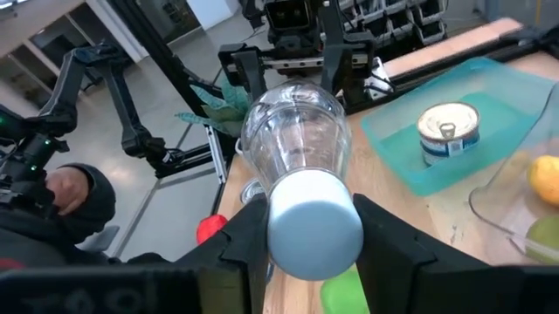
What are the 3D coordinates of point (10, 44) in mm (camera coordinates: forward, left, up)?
(4084, 3954, 1658)

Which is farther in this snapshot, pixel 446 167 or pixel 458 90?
pixel 458 90

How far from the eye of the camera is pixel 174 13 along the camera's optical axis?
4.37 metres

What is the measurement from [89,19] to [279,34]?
5.50 metres

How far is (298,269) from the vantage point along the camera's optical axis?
8.9 centimetres

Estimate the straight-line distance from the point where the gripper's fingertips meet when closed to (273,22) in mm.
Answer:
274

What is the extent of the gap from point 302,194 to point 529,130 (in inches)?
18.26

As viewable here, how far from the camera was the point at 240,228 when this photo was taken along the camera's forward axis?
7.4cm

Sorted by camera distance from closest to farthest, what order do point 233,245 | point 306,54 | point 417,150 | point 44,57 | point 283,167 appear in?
1. point 233,245
2. point 283,167
3. point 306,54
4. point 417,150
5. point 44,57

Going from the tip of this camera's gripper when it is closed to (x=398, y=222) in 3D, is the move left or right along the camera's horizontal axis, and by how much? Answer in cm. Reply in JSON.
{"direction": "right", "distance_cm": 2.2}

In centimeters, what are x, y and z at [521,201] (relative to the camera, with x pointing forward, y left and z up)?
(37.8, -32.7, -6.0)

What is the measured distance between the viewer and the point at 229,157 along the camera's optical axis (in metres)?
0.77

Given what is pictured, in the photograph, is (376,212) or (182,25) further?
(182,25)

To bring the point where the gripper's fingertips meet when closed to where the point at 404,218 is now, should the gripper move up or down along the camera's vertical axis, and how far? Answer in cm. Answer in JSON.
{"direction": "down", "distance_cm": 7.7}

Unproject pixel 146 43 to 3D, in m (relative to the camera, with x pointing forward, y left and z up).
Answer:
(0.601, 0.290, 0.246)

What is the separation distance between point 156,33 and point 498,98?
0.69m

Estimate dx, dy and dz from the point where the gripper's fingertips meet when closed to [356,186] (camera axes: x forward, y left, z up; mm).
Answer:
(408, -130, -35)

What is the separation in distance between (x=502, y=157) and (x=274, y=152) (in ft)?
1.51

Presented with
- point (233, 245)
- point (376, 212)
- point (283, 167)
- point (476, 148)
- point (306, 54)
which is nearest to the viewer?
point (233, 245)

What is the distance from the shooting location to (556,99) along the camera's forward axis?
1.208 feet

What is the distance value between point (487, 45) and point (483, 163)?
34.7 cm

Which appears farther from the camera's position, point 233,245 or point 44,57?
point 44,57

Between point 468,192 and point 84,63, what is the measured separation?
820mm

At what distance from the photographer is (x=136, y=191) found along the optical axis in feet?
8.77

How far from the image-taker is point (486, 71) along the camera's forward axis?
0.53 metres

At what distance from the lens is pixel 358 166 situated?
55.1 centimetres

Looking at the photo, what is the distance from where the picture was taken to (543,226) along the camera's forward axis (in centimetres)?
28.6
